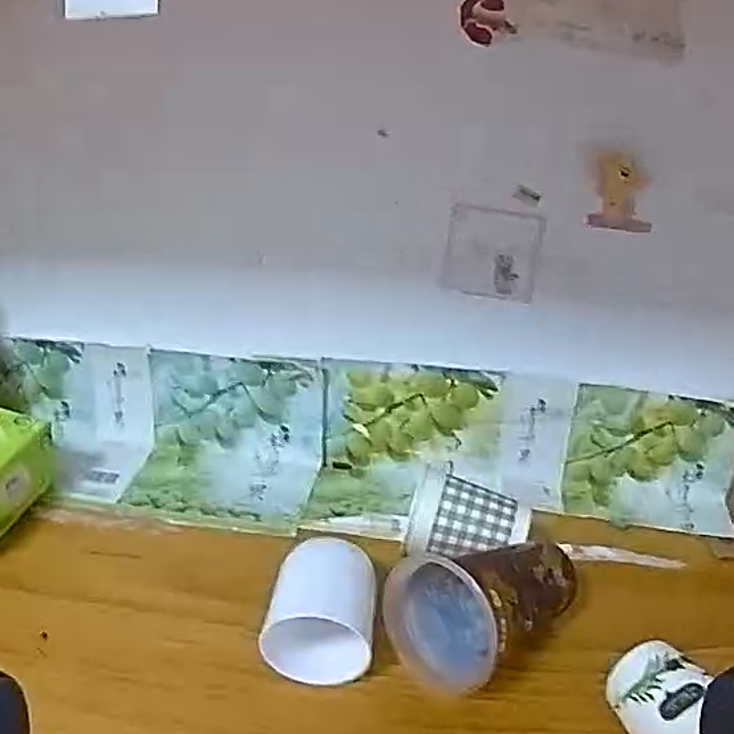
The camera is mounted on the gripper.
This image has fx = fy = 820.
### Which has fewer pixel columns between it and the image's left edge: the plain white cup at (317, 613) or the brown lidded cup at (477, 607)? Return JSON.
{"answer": "the plain white cup"}

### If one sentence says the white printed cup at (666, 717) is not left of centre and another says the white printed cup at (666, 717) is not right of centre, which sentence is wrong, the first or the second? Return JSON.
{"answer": "the second"}

